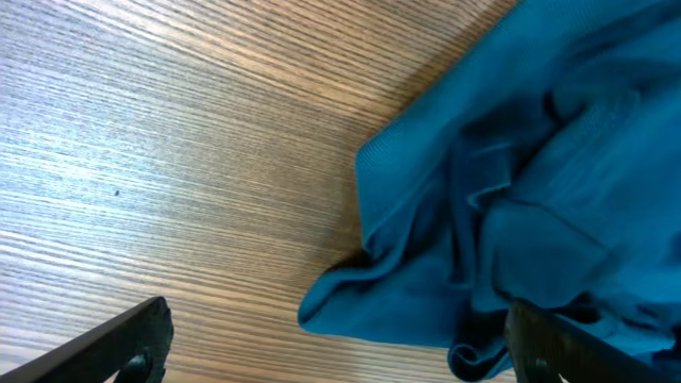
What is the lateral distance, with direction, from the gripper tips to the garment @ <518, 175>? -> Right: 9.1 cm.
